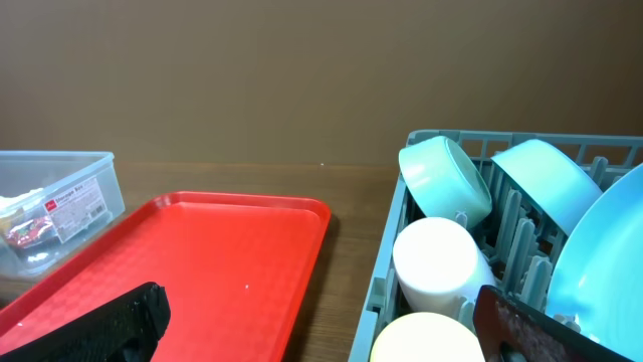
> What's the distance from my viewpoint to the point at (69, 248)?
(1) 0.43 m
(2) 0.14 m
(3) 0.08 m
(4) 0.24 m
(1) 0.43 m
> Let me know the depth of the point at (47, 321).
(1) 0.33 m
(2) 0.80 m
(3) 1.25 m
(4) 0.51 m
(1) 0.33 m
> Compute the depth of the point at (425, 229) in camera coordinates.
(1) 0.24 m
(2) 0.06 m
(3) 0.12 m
(1) 0.24 m
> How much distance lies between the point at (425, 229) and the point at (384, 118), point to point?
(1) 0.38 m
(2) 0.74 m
(1) 0.38 m
